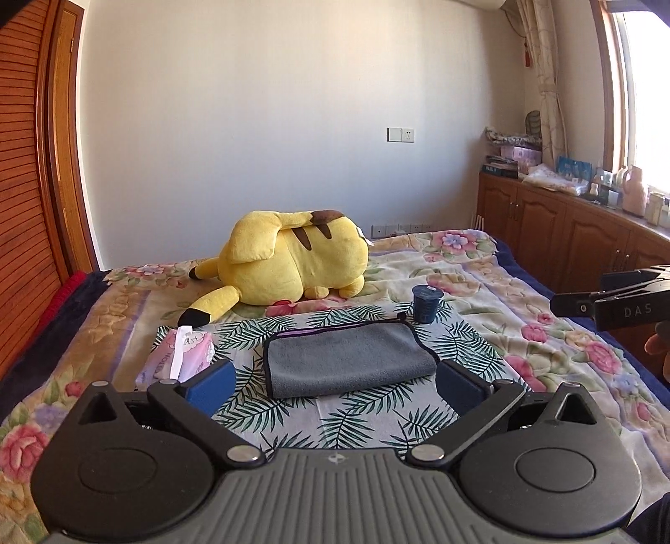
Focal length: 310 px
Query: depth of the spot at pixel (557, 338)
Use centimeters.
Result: 59.3 centimeters
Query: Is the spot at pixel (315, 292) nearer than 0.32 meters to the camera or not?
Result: no
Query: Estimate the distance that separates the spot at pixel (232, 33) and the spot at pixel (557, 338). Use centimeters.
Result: 189.5 centimeters
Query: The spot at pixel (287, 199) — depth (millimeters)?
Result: 1656 millimeters
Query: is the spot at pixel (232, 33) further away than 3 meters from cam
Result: no
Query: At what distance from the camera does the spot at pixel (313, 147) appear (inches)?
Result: 61.1 inches
